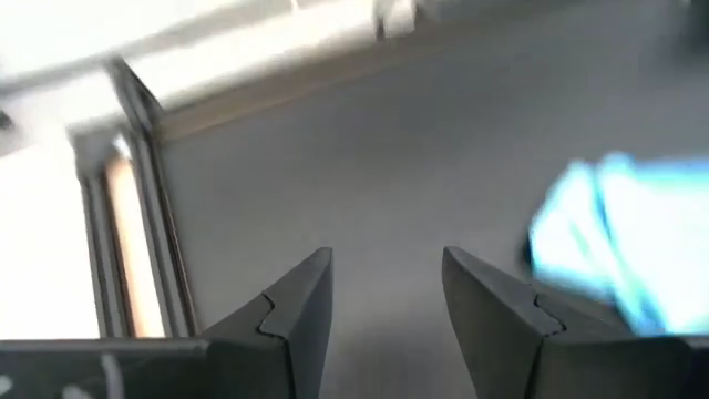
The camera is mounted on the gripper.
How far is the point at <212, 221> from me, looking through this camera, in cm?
around 37.1cm

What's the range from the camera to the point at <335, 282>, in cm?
around 34.4cm

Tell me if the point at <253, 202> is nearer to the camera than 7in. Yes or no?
no

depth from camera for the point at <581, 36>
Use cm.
around 44.2cm

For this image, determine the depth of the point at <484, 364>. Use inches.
around 3.2in

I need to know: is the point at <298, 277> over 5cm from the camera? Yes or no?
yes

